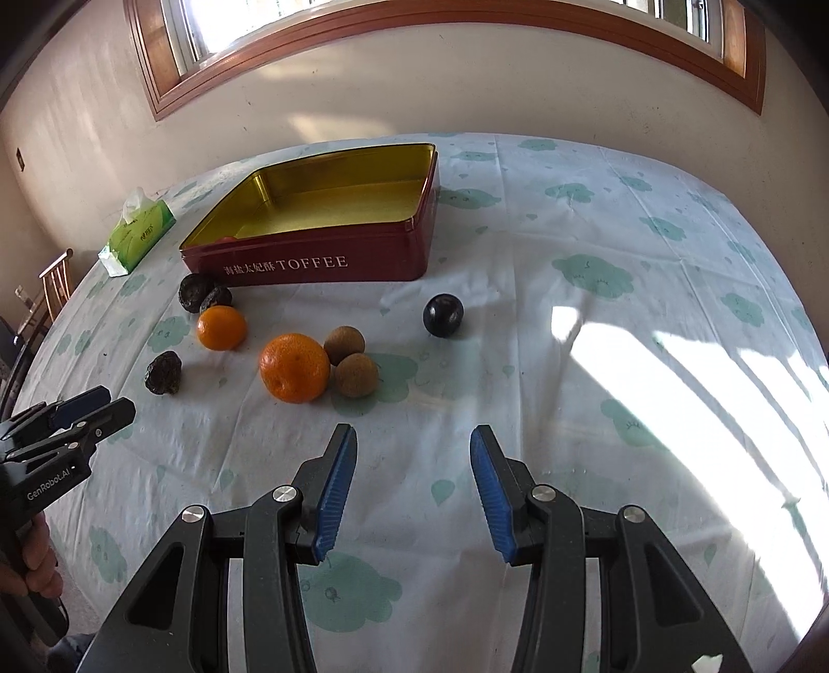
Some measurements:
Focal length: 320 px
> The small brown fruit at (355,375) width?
roughly 2.4 centimeters
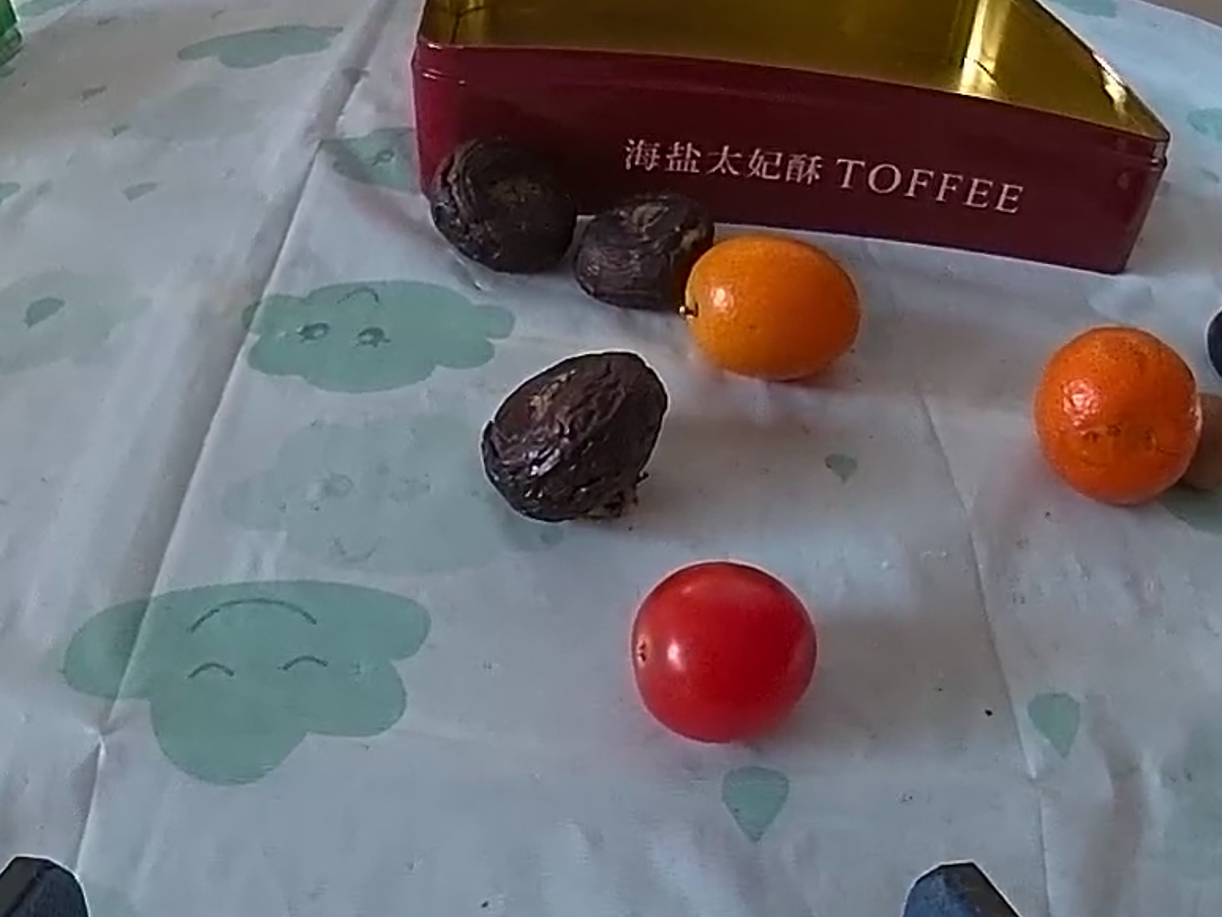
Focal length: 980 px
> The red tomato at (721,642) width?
roughly 3.1 centimeters
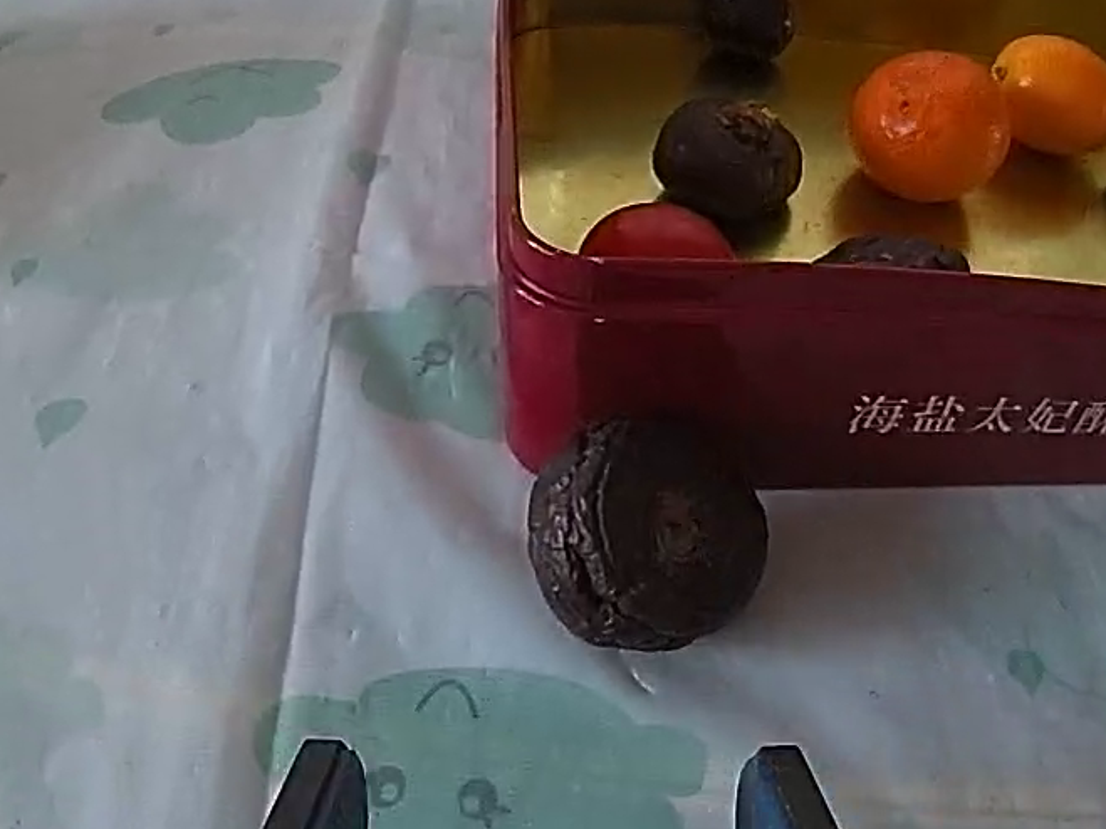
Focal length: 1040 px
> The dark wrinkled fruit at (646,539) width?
roughly 3.8 centimeters
